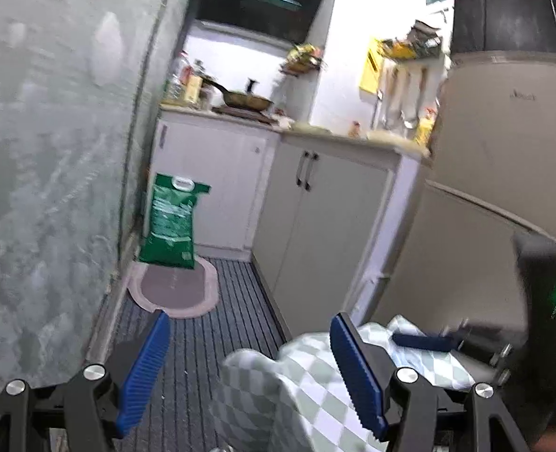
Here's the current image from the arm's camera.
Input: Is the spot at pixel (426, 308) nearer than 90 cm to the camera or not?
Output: yes
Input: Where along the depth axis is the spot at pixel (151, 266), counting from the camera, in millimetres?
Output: 1208 mm
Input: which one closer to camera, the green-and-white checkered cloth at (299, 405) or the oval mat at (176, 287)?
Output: the green-and-white checkered cloth
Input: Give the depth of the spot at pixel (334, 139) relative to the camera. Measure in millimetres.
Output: 858 mm
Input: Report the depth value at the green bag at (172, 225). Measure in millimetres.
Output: 1254 mm
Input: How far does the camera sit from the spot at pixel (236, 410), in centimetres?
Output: 32.0 cm
